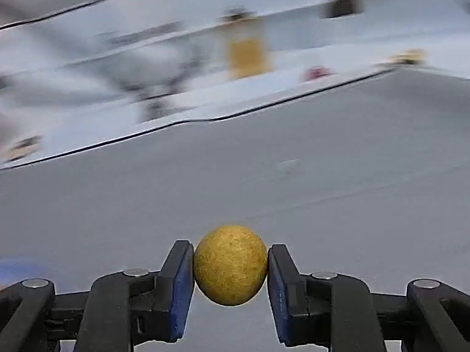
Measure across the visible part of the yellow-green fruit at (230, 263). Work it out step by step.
Physical size ≈ 2.4 cm
Opposite edges: (230, 225), (230, 305)
Apparent size = 305 - 225 = 80 px
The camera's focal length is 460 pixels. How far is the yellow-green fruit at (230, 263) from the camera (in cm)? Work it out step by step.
Distance from the camera = focal length × physical size / apparent size = 460 × 2.4 / 80 = 13.8 cm
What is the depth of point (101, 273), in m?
0.45
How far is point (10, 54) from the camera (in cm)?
71.3
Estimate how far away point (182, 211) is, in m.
0.51
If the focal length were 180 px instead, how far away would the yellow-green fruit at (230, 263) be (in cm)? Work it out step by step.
Distance from the camera = focal length × physical size / apparent size = 180 × 2.4 / 80 = 5.4 cm
